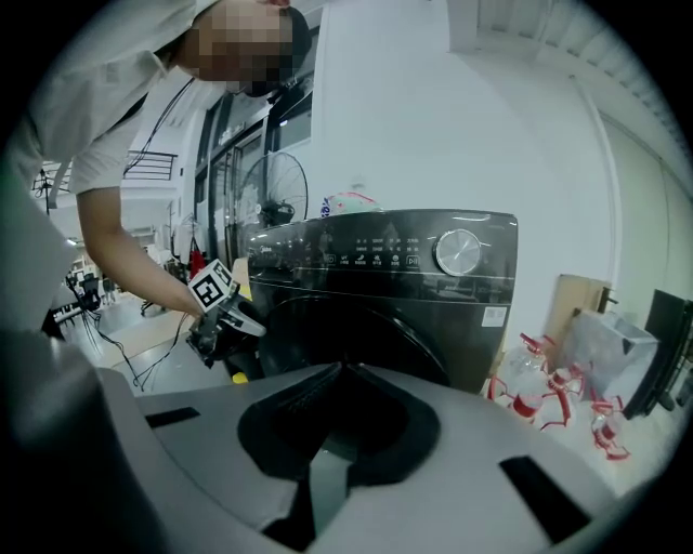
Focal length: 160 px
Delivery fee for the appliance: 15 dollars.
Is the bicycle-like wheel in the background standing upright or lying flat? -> Standing upright
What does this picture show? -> A wide-angle view past a gripper shows a person in a white top leaning beside a dark front-loading appliance in a white-walled room, with a handheld device near its door.
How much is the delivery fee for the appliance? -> The delivery fee is 15 dollars.
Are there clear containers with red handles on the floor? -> Yes, there are clear containers with red handles on the floor at the right.
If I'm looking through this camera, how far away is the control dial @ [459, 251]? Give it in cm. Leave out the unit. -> 20.0
